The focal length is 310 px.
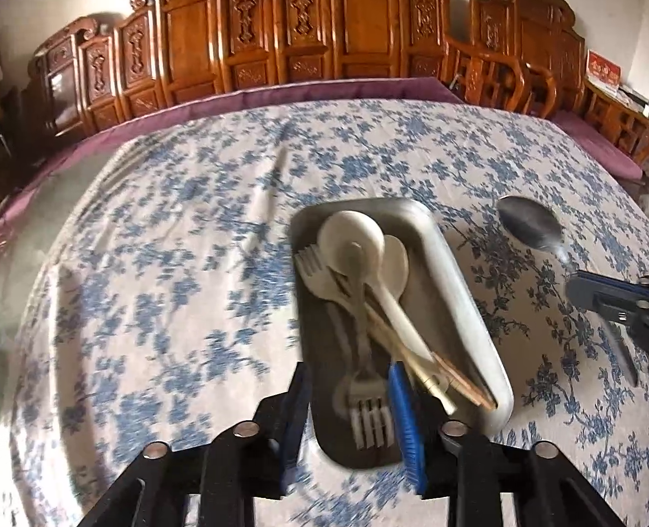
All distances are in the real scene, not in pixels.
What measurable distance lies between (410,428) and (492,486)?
0.033m

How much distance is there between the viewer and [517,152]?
17.89 inches

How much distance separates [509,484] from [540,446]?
0.013 metres

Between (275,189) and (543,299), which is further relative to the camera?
(275,189)

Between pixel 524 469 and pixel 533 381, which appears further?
pixel 533 381

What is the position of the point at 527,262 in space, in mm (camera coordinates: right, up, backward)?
(220, 5, -283)

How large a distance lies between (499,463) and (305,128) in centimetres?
53.0

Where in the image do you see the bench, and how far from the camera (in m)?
(193, 103), 1.022 m

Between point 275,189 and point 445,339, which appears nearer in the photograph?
point 445,339

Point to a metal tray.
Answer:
(457, 294)

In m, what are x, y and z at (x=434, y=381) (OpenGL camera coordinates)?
(0.074, -0.080, -0.189)

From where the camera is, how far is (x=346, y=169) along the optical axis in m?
0.400

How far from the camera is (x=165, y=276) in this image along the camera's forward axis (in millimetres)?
295

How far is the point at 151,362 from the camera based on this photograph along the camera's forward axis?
23.2 cm

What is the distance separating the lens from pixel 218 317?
25.9 centimetres

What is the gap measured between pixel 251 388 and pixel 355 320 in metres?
0.098

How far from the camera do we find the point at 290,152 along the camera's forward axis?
44.1 cm

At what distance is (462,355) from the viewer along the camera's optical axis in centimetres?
21.4

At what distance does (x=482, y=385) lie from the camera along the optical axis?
0.600 feet
